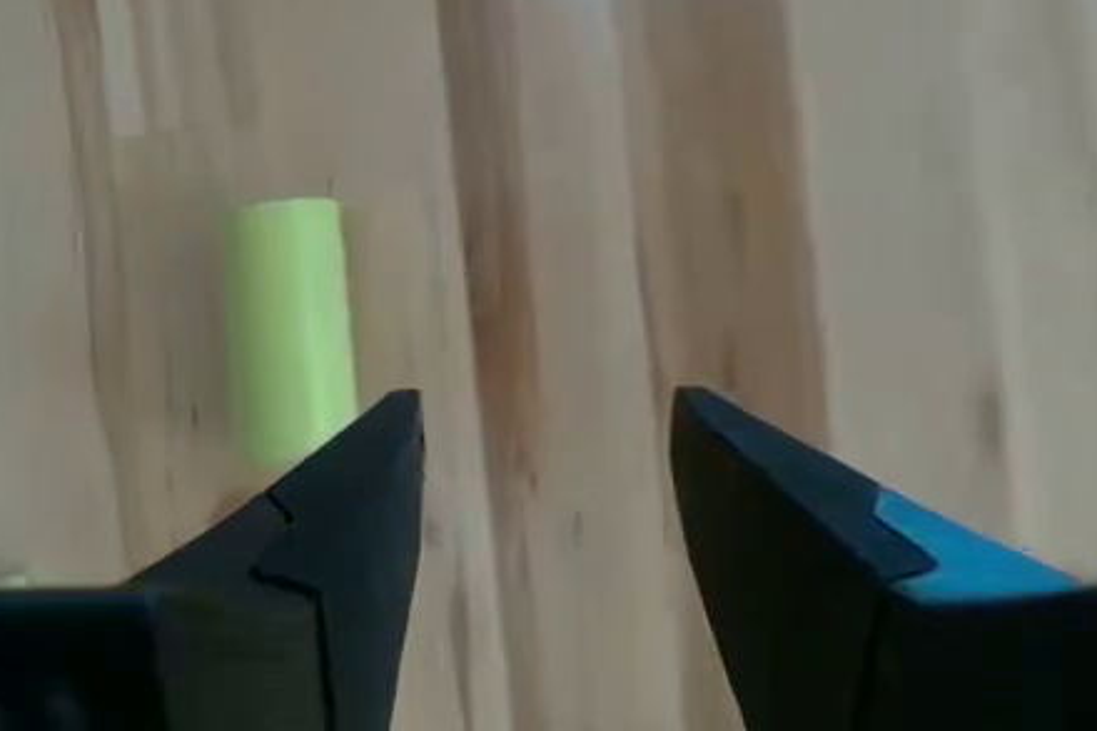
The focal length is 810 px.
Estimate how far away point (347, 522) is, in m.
0.069
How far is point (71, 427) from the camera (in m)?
0.210
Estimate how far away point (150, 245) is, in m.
0.209
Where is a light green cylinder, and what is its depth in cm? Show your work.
Pixel: (290, 328)
Edges: (227, 345), (351, 336)
Apparent size = sqrt((351 - 227)**2 + (345 - 336)**2) = 124 px
Actual size ~ 2.9 cm
Depth = focal length * actual size / apparent size = 810 * 2.9 / 124 = 18.9 cm
